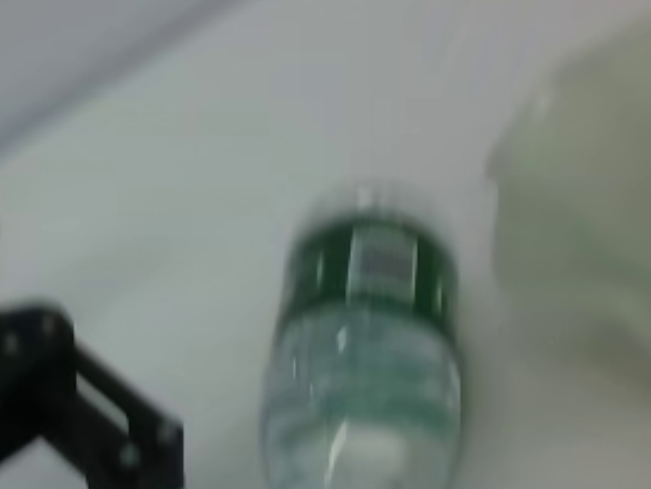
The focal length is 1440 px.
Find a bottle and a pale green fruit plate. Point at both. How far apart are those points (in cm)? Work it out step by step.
Bottle: pixel (363, 382), depth ≈ 42.1 cm
Pale green fruit plate: pixel (623, 234), depth ≈ 45.4 cm
Difference in the image plane ≈ 9.7 cm
Depth difference = 45.4 - 42.1 = 3.3 cm
Distance = sqrt(difference in the image plane^2 + depth difference^2) = sqrt(9.7^2 + 3.3^2) = 10.2 cm
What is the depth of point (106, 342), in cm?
62.2
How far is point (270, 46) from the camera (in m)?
0.800
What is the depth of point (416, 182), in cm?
60.5
